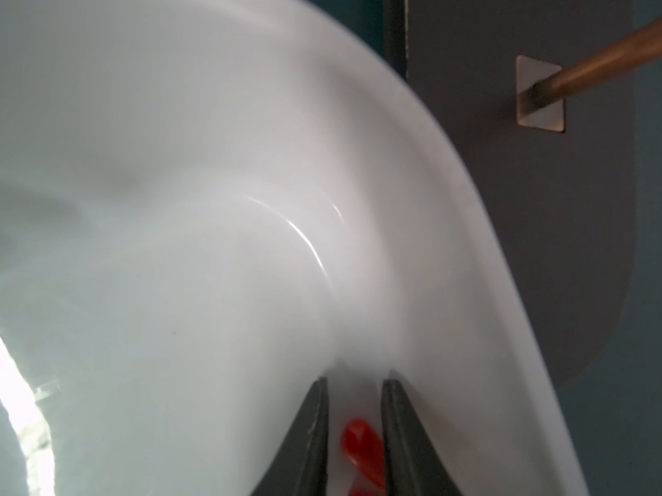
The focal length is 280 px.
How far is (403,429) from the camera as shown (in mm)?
71

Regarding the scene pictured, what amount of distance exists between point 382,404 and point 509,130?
4.19 inches

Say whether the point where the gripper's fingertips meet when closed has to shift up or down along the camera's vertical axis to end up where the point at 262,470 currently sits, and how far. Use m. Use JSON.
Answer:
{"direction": "down", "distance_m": 0.021}

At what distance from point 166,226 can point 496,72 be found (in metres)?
0.127

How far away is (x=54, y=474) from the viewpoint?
8.4 centimetres

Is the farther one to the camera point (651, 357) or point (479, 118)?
point (651, 357)

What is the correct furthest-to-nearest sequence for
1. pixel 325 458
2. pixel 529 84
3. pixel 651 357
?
1. pixel 651 357
2. pixel 529 84
3. pixel 325 458

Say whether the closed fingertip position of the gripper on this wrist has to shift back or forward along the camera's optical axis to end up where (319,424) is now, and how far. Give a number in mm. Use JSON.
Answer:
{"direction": "back", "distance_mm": 20}

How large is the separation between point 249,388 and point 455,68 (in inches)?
5.00

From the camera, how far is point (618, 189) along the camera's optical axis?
12.5 centimetres

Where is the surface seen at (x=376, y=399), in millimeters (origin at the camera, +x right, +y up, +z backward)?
(17, -50, -100)

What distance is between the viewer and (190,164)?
0.274ft

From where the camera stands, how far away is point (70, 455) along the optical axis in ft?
0.277

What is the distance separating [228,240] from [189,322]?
27 mm

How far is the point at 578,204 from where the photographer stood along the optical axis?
0.118 meters

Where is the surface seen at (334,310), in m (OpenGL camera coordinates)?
(0.002, -0.021, -0.101)

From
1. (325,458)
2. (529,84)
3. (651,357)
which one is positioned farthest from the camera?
(651,357)

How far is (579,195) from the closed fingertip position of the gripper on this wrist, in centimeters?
12.8

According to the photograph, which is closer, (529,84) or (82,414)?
(82,414)

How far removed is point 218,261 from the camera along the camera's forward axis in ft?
0.299

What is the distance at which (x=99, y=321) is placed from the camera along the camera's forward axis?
0.278 feet

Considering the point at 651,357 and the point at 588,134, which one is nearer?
the point at 588,134

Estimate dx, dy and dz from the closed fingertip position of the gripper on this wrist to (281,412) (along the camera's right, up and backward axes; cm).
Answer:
(-2.3, -0.4, -0.3)

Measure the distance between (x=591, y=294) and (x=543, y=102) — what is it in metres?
0.084

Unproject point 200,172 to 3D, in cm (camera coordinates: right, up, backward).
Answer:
(-3.8, 2.1, -8.5)

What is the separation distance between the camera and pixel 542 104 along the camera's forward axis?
107 mm

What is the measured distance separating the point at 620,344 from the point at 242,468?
206mm
